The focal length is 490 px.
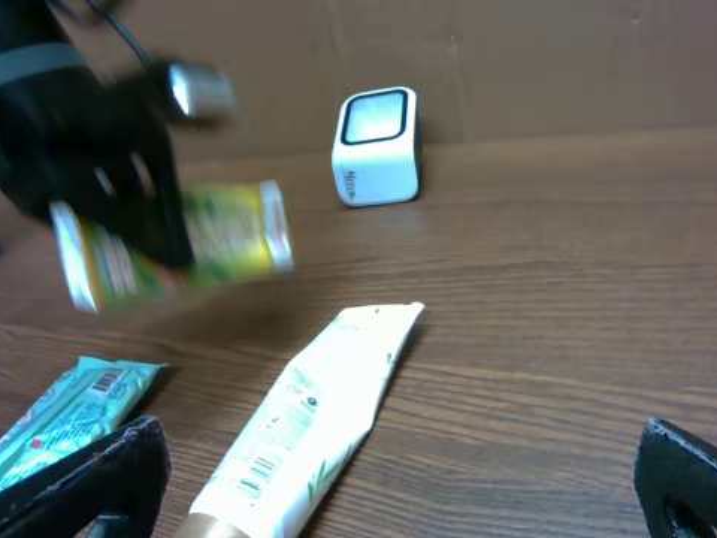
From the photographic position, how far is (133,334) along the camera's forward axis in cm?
45.0

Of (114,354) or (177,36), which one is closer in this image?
(114,354)

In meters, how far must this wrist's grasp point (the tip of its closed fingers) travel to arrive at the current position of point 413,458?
0.197

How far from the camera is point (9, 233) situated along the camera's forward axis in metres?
0.744

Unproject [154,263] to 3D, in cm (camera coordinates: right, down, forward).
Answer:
(-11.3, -0.3, 28.1)

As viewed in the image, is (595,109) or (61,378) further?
(595,109)

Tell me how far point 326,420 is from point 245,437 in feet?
0.152

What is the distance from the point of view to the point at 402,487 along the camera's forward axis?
0.864 feet

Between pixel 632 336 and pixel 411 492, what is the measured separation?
17.4 cm

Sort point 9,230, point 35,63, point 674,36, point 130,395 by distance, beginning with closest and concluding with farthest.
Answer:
1. point 35,63
2. point 130,395
3. point 674,36
4. point 9,230

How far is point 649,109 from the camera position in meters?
0.519

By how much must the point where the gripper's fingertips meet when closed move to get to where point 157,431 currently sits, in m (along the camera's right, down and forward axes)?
(-0.047, -0.003, 0.003)

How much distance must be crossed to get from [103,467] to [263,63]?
0.677 m

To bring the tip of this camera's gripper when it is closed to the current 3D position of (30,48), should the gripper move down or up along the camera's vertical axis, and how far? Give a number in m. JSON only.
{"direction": "up", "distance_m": 0.139}

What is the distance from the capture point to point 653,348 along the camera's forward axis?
0.952 feet

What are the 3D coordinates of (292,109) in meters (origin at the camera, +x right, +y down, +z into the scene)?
(-0.093, -0.227, 0.699)

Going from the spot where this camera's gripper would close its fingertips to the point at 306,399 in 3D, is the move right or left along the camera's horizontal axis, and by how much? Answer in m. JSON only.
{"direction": "left", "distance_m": 0.038}

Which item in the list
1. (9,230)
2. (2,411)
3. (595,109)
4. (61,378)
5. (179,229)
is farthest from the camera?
(9,230)

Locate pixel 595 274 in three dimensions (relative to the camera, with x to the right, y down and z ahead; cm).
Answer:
(18.2, 0.4, 35.8)

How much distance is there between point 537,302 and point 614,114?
0.321 m

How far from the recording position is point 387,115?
0.530 m

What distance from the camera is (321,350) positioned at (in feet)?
1.067

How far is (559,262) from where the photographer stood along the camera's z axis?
38.0cm

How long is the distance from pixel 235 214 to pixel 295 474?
0.162 m

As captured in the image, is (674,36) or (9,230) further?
(9,230)

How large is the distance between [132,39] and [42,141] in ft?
1.932

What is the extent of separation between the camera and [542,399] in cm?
28.3
